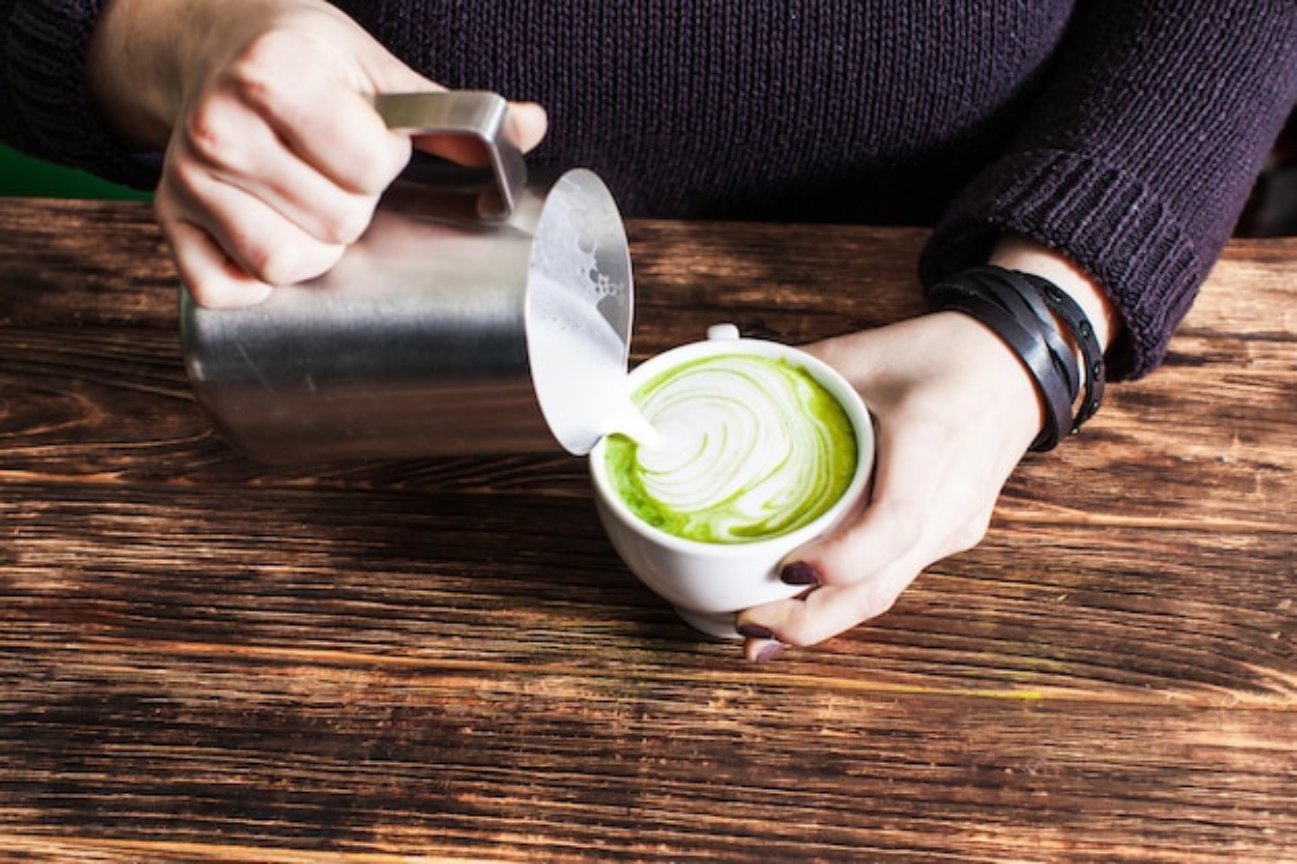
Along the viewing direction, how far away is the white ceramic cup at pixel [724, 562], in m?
The distance between the lens and the white ceramic cup at pixel [724, 562] is 0.589 m.
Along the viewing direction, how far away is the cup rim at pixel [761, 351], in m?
The distance between the lens and the cup rim at pixel [761, 351] is 0.659 m.
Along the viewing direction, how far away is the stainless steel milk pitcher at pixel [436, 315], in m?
The distance between the lens and the stainless steel milk pitcher at pixel [436, 315] is 0.566 m.
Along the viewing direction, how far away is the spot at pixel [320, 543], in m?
The distance between the lens and the spot at pixel [320, 543] is 0.682 m.
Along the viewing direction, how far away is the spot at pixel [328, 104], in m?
The distance between the lens and the spot at pixel [328, 104] is 0.550 m.
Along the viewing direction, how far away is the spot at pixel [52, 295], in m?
The distance between the lens and the spot at pixel [52, 295] is 0.783 m.
